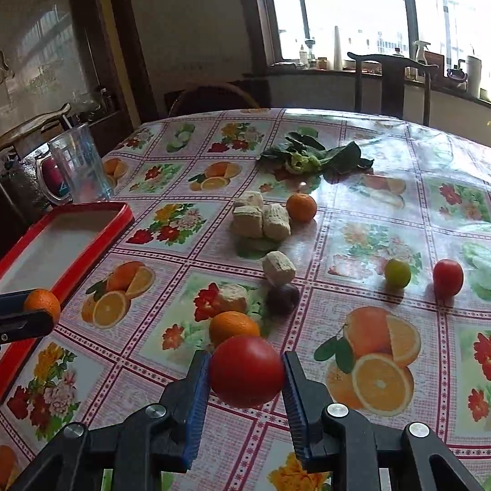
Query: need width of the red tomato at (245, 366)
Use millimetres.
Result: roughly 29 mm
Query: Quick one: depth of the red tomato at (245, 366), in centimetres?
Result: roughly 10.1 cm
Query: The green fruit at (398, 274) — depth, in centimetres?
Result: roughly 21.3 cm
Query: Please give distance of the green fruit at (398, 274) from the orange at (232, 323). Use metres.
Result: roughly 0.147 m
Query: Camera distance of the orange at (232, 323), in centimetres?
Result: roughly 18.9 cm
